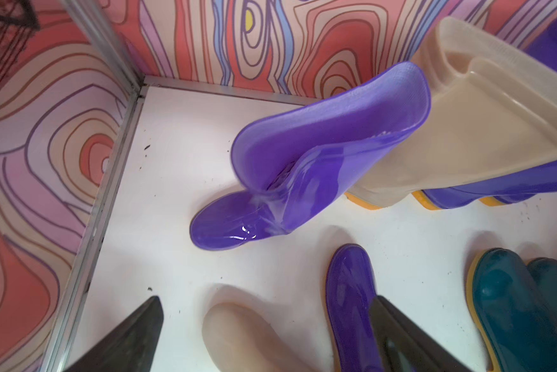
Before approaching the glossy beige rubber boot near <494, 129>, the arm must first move 21.4cm right and 4.4cm up.
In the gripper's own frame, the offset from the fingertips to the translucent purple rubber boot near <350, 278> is 13.5cm right, 18.3cm down and 17.9cm forward.
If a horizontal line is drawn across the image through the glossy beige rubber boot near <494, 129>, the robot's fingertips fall below it.
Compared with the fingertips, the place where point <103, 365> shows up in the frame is lower.
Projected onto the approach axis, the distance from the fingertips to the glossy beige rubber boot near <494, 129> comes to 13.8cm.
